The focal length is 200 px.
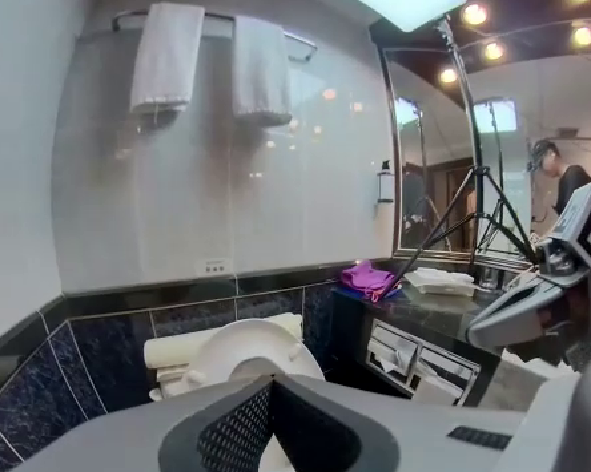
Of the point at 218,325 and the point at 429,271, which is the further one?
the point at 429,271

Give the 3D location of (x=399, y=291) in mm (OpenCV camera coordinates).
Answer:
(384, 191, 679)

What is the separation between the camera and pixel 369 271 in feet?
2.406

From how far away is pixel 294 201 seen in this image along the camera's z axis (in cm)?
61.5

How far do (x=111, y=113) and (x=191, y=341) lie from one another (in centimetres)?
60.8

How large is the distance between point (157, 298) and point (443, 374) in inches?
28.93

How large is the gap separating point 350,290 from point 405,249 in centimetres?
39.4

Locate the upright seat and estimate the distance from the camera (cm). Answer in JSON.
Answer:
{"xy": [246, 351], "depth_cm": 33.3}

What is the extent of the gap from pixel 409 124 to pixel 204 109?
3.341 feet

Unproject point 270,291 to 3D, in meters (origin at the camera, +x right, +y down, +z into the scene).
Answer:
(-0.073, 0.167, 0.583)

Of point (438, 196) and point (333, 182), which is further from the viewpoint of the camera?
point (438, 196)

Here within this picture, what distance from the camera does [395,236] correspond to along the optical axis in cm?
88.2

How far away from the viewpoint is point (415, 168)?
0.981m

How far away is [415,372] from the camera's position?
0.418 m

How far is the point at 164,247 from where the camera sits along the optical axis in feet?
1.411

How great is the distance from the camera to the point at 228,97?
0.498m

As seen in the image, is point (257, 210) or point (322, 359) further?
point (322, 359)

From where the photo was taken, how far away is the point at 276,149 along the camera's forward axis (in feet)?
1.896
